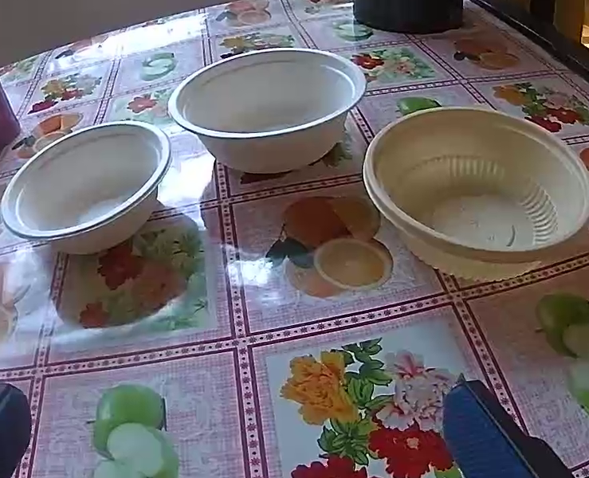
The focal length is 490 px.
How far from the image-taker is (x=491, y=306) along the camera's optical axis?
0.857 feet

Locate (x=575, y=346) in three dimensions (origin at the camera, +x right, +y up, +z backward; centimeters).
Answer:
(15.5, -5.7, -23.3)

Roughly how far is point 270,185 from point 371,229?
0.284ft

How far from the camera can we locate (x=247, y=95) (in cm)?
41.6

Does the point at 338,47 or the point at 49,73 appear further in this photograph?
the point at 49,73

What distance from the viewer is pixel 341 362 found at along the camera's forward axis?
0.813 feet

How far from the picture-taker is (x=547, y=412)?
0.683 feet

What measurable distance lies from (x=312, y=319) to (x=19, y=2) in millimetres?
1303

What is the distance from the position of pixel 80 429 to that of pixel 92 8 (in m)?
1.250

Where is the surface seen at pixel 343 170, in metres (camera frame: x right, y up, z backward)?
(0.037, 0.052, -0.367)

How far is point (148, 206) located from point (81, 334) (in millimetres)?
97

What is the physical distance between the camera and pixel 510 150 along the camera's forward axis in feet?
1.051

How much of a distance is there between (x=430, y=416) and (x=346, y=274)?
0.338ft

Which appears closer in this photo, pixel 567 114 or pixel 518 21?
pixel 567 114

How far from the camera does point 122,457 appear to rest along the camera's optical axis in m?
0.215

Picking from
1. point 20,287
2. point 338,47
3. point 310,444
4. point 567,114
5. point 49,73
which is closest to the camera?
point 310,444

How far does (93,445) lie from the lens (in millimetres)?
220

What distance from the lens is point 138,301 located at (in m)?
0.291

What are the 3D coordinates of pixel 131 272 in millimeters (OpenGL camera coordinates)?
(-107, -22, -310)

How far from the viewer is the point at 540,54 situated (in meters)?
0.500

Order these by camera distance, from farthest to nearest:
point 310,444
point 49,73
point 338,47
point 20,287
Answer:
point 49,73 → point 338,47 → point 20,287 → point 310,444

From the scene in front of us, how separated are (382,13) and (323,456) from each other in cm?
52.6

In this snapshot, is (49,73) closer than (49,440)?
No
